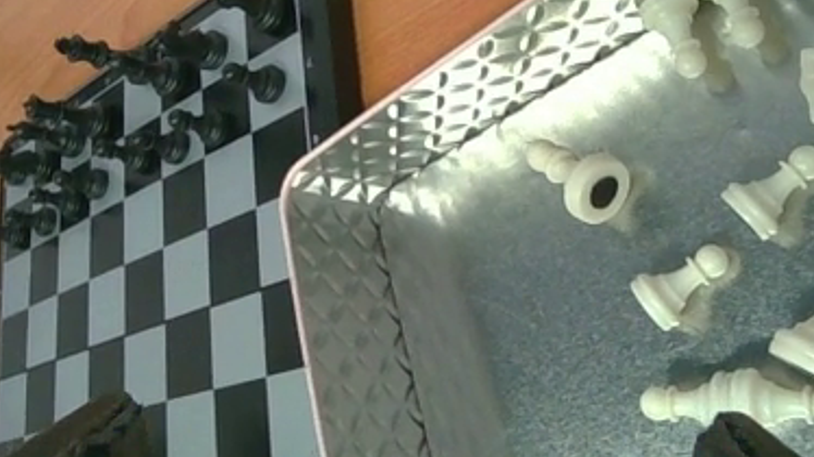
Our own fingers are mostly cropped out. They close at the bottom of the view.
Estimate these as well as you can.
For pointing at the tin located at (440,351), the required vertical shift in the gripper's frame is down.
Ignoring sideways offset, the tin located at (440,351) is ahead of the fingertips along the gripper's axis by 14.3 cm.
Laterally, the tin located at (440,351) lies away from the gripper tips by 0.4 cm right.
